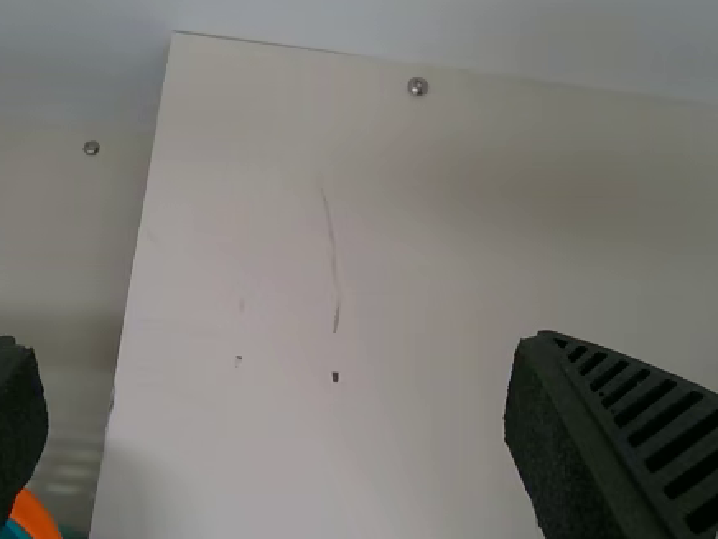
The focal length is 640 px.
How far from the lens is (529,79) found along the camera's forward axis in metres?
0.467

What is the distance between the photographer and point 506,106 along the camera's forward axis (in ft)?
1.506

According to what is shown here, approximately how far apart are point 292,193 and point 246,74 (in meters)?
0.091

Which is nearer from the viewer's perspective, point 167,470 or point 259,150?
point 167,470

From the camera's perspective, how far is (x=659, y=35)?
0.419 meters

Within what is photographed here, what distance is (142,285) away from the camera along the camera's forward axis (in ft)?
1.241

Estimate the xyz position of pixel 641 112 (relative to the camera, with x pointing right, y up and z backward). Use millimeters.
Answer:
(202, 112, -476)

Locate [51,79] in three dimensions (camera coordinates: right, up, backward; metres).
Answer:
(-0.239, 0.147, -0.489)

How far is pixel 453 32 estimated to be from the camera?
0.424 meters

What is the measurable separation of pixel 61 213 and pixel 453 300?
0.334m

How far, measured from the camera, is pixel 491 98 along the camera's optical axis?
1.506ft

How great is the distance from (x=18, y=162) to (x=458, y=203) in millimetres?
370

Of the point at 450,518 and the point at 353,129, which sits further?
the point at 353,129

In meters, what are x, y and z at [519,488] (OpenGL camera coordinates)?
(0.094, -0.129, -0.378)

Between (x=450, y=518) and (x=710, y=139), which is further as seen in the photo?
(x=710, y=139)

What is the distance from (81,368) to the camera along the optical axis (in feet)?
1.602

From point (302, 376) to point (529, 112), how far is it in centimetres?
24.5

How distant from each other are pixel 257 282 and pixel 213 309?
31mm

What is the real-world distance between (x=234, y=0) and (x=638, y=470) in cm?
39.2

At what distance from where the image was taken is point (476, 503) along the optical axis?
14.60 inches

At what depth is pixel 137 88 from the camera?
0.497 m
